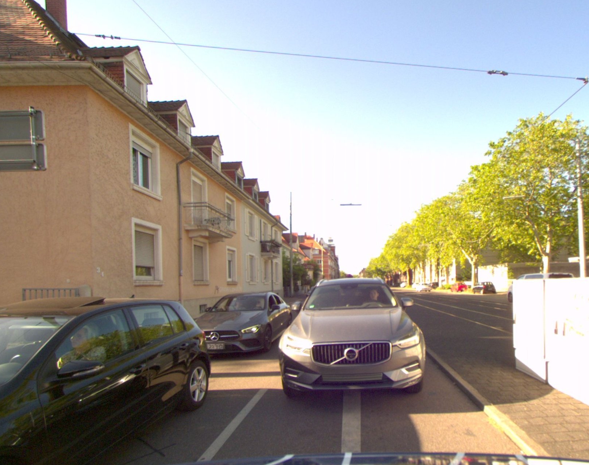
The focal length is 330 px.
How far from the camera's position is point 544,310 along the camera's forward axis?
3753mm

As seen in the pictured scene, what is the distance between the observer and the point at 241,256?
893 inches

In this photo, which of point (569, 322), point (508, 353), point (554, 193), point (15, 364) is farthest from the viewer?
point (554, 193)

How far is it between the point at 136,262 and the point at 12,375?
9349mm

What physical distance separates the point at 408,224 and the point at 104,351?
253 feet

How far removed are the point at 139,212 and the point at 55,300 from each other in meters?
3.78

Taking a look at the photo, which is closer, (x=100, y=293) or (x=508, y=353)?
(x=508, y=353)

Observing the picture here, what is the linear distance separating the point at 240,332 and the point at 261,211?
65.6 ft

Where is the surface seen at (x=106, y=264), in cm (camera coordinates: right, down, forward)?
(-544, 105, 1095)

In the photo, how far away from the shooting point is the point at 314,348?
3.82 m

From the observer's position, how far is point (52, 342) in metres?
2.89

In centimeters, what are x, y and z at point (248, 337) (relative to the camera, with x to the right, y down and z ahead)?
(-96, 234, 735)

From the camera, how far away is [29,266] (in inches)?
417

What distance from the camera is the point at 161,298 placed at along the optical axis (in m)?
13.4

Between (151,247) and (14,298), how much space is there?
13.5ft

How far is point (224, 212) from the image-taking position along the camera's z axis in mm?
20477

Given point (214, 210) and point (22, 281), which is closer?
point (22, 281)

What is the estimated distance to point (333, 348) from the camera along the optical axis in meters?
3.70

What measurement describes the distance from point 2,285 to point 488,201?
2938 cm

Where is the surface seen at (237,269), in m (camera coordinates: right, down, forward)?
(-3.42, 2.43, 21.75)

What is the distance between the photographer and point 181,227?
50.8ft

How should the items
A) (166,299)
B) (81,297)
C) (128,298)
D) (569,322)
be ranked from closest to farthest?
(569,322) < (81,297) < (128,298) < (166,299)

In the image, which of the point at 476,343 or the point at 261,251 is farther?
the point at 261,251
